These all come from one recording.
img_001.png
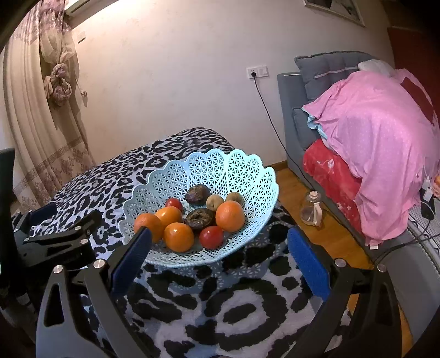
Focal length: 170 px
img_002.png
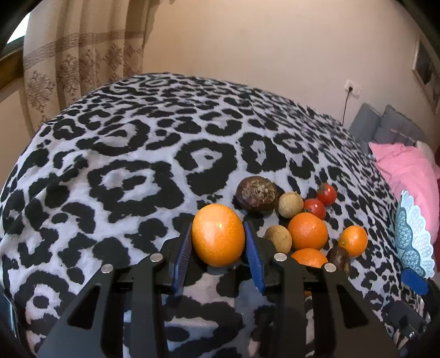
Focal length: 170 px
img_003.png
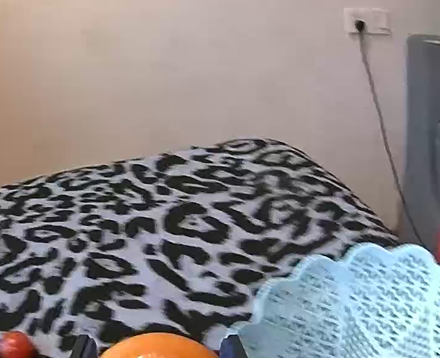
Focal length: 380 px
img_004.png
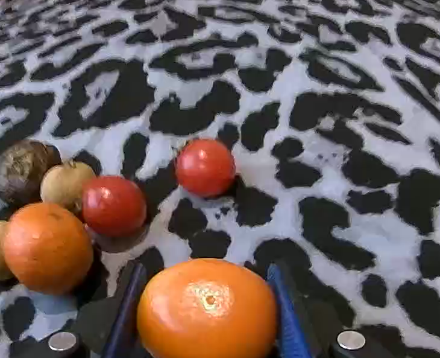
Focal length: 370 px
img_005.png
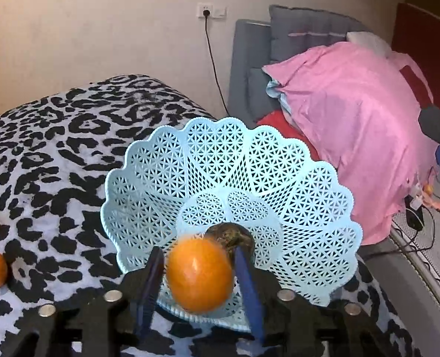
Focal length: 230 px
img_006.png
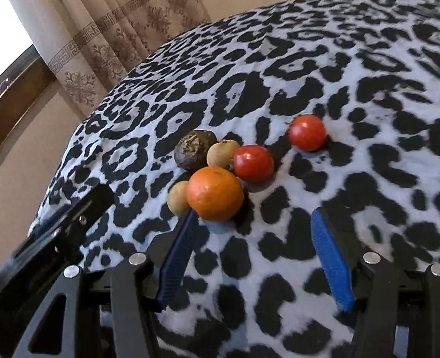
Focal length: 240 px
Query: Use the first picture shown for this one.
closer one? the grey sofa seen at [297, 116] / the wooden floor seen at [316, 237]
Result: The wooden floor.
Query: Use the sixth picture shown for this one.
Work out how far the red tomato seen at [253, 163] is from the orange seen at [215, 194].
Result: 1.4 inches.
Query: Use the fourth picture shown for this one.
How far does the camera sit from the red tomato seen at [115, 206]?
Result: 6.0 inches.
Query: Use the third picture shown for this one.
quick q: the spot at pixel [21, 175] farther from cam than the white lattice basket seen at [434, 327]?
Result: Yes.
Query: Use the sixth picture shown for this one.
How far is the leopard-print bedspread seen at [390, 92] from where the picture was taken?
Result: 5.9 inches.
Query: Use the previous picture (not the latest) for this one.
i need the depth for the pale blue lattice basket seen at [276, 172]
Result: 10.0 inches.
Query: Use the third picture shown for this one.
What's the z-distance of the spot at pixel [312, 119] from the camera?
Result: 50.1 inches.
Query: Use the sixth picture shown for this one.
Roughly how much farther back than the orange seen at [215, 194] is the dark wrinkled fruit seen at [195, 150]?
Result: 1.9 inches.
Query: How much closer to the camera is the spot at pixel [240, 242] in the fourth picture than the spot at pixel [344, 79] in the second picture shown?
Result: 25.8 inches.
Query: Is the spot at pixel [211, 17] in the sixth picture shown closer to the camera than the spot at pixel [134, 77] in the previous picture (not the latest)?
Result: No.
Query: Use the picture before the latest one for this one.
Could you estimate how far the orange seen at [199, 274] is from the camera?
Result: 3.8 inches.
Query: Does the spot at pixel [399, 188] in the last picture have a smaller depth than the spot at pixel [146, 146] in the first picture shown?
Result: Yes.
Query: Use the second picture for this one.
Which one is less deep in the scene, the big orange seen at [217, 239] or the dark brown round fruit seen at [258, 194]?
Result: The big orange.
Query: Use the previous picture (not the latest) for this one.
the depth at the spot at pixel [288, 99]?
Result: 43.6 inches.
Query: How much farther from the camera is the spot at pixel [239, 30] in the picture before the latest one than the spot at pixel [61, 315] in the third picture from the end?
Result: 39.7 inches.
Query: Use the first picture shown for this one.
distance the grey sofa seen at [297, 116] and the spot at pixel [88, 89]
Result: 66.0 inches.
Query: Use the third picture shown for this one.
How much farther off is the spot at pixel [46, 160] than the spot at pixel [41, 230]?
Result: 31.8 inches.
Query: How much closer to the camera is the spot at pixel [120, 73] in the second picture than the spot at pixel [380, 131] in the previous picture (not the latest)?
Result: 3.7 inches.
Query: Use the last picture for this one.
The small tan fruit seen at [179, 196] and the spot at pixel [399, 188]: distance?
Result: 6.0 inches.
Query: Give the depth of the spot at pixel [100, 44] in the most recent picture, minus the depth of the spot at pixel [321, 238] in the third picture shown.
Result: 8.9 inches.
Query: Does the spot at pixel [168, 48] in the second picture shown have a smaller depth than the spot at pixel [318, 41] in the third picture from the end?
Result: No.
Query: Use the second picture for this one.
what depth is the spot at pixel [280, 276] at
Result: 2.6 inches.
